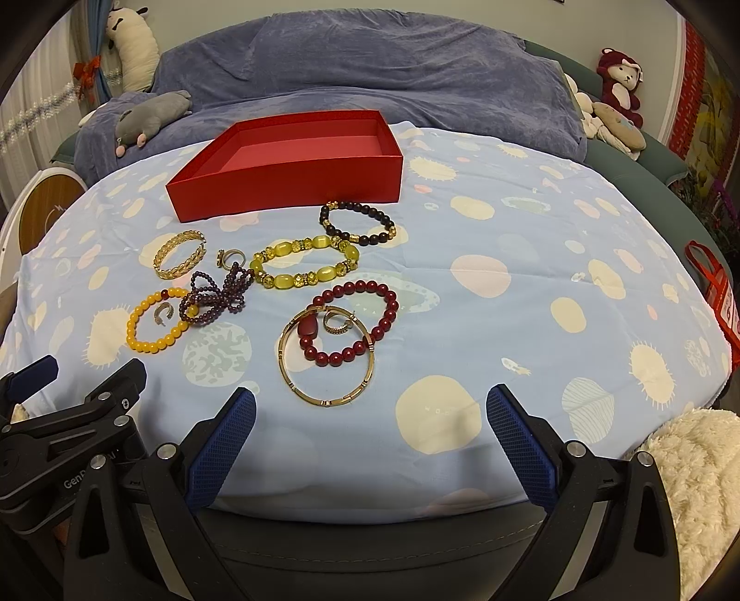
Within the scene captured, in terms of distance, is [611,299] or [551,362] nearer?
[551,362]

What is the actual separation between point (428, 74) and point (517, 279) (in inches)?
50.59

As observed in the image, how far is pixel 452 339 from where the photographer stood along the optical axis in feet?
0.565

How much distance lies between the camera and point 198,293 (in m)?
0.184

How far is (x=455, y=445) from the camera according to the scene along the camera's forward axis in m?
0.130

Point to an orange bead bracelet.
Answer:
(155, 345)

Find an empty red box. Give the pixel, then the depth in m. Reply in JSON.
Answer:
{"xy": [296, 171], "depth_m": 0.232}

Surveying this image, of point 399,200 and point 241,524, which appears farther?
point 399,200

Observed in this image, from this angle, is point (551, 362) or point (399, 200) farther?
point (399, 200)

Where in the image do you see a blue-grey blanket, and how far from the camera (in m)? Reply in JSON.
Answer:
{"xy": [370, 70], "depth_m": 0.938}

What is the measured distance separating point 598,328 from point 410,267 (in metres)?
0.164

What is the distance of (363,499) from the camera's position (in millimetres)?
114

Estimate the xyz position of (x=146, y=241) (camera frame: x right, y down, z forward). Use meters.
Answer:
(-0.247, -0.077, 0.237)

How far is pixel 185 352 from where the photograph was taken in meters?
0.161

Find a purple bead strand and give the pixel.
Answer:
(215, 296)

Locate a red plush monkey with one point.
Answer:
[620, 83]

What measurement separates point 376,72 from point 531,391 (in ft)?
4.476

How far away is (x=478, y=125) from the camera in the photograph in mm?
813

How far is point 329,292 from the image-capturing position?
18.9cm

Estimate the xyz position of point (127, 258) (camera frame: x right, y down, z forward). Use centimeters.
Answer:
(-26.1, -5.7, 22.1)

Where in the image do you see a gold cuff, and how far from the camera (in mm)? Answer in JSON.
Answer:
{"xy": [180, 255], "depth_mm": 219}

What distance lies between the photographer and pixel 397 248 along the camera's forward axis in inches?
8.87

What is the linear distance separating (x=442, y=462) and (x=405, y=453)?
0.062ft
